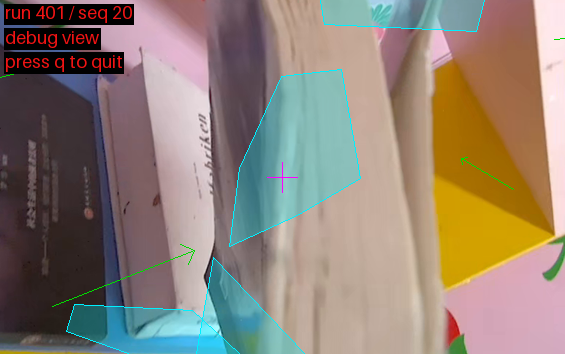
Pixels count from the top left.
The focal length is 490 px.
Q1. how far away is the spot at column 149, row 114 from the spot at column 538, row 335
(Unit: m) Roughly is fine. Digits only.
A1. 0.55

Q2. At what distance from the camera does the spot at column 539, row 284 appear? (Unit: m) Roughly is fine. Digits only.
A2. 0.64

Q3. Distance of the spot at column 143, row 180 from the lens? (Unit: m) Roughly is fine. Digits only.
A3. 0.33

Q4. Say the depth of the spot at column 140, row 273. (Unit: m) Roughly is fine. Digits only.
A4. 0.31

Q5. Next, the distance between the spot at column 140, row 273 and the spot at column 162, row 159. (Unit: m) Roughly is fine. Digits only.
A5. 0.07

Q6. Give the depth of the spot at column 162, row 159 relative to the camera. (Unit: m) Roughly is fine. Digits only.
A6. 0.34

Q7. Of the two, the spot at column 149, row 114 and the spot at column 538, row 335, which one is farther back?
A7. spot at column 538, row 335

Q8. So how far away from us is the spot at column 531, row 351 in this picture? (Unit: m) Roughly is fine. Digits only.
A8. 0.63

